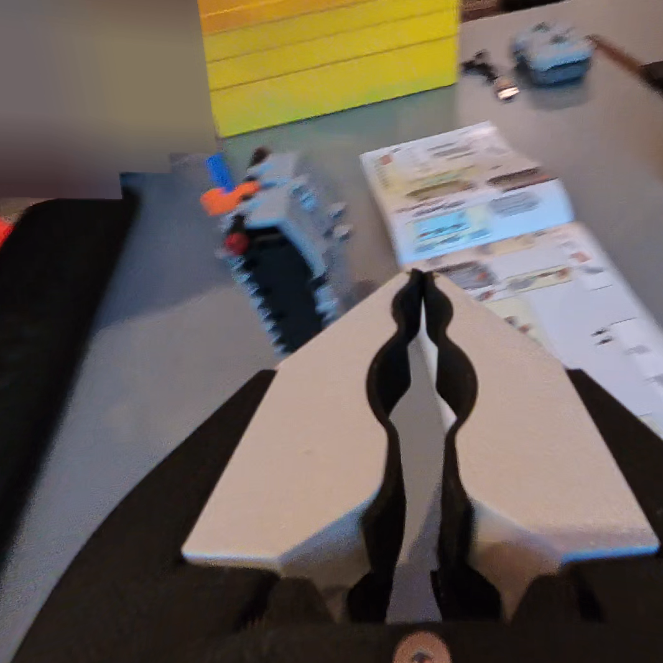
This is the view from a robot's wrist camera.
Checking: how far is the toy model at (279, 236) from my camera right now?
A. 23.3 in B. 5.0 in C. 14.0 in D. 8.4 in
D
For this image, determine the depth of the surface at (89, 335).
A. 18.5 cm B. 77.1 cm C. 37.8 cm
C
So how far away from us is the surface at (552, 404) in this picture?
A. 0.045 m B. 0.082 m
B
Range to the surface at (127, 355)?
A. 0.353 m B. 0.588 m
A
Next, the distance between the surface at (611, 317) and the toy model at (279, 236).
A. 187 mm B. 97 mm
A
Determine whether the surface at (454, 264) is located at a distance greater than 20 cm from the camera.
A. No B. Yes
B
